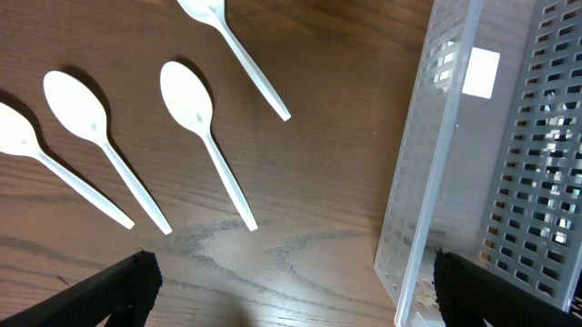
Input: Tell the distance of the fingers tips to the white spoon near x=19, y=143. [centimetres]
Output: approx 28.7cm
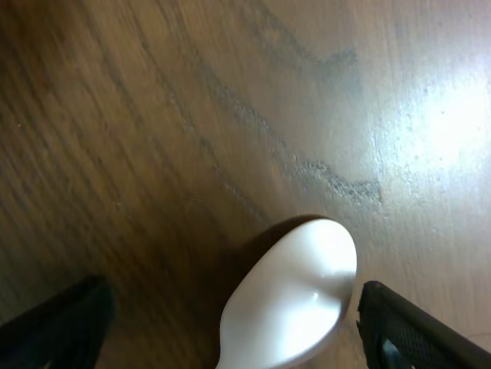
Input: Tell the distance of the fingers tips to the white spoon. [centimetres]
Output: approx 1.6cm
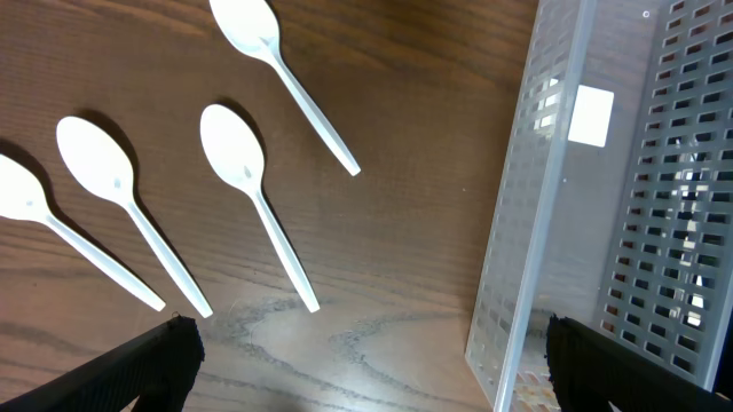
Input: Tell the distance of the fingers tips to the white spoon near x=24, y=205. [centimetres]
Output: approx 29.0cm
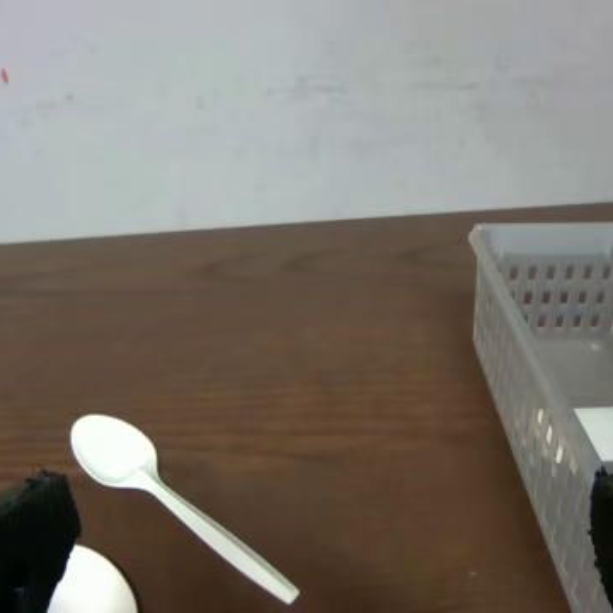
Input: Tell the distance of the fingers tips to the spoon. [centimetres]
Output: approx 26.2cm
